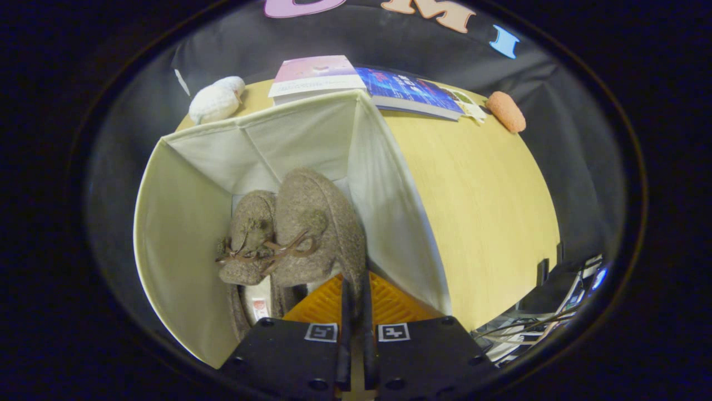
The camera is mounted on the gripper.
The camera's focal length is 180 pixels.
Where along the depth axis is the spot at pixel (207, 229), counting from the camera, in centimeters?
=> 15.1 centimeters
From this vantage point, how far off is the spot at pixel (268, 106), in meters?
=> 0.344 meters
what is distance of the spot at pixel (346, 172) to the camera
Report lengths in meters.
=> 0.237 meters
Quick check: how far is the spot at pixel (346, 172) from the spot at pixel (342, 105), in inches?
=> 4.8 inches
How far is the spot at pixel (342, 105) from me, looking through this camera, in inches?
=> 4.7 inches
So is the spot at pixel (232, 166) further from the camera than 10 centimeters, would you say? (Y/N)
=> Y
